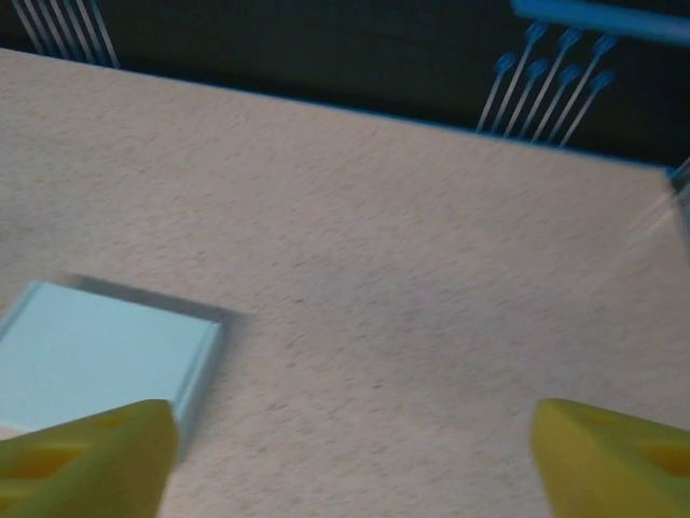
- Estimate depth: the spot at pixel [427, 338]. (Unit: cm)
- 37.4 centimetres
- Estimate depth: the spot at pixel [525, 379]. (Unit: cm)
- 35.9 centimetres
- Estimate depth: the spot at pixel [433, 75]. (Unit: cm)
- 51.1 centimetres
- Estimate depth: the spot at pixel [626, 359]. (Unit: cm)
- 37.7 centimetres
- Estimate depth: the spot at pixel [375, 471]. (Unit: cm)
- 31.1 centimetres
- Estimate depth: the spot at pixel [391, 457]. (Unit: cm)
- 31.7 centimetres
